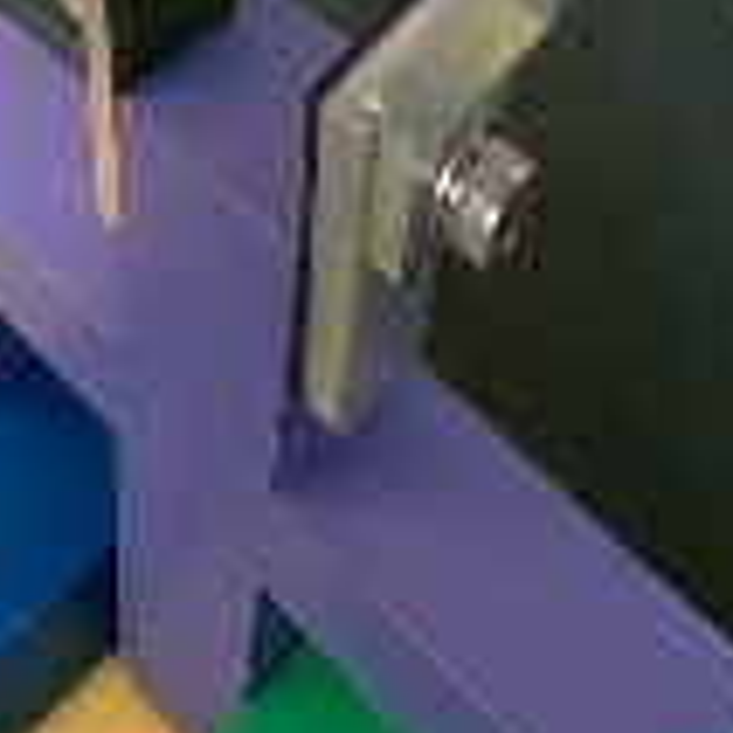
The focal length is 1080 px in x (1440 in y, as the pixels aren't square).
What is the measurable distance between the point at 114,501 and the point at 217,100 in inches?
3.10

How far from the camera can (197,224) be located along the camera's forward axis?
0.138 m

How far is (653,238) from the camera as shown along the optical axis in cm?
29.2

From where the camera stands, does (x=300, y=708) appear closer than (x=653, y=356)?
Yes

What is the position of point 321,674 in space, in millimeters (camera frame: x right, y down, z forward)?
(-8, 40, 186)

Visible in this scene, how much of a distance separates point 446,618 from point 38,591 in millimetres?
81

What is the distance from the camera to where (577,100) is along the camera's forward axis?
0.296m

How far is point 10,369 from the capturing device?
21.1cm

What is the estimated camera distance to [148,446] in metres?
0.168

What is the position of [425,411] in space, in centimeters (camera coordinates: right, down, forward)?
(0.8, 0.5, 16.4)

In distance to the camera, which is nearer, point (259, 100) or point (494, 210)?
point (494, 210)

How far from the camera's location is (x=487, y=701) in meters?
0.139

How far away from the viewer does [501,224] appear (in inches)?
4.60

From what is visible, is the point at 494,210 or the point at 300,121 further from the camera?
the point at 300,121

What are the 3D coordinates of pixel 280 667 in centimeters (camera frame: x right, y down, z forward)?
(-1.5, 4.0, 18.7)

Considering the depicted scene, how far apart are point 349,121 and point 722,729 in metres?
0.077

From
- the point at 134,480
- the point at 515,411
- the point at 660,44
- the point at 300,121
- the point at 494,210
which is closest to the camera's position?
the point at 494,210

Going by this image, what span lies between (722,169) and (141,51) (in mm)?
179

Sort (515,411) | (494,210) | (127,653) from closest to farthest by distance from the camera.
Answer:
(494,210), (127,653), (515,411)

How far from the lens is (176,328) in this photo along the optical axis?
0.149m

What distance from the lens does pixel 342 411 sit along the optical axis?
0.136 m

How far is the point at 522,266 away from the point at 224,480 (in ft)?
0.577

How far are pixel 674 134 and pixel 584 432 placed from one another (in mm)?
66
